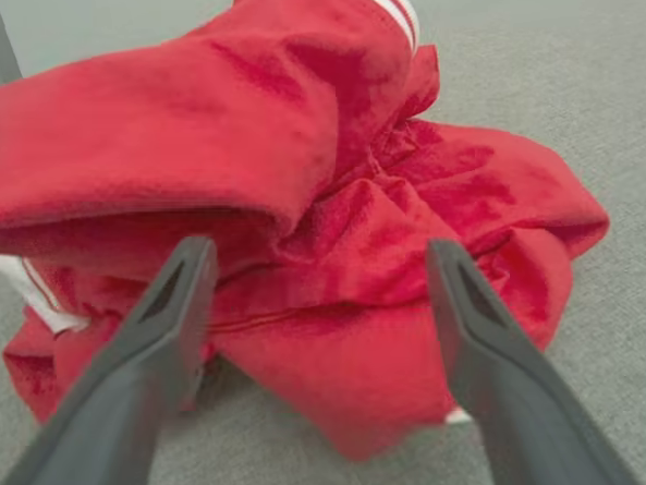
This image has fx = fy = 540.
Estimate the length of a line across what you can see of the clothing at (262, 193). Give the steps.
Physical size ≈ 13.3 cm
Edges: (190, 32), (379, 452)
Size in the image = sqrt((379 - 190)^2 + (452 - 32)^2) = 461 px
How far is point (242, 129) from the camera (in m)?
0.143
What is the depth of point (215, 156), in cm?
13.3
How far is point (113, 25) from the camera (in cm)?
64.1
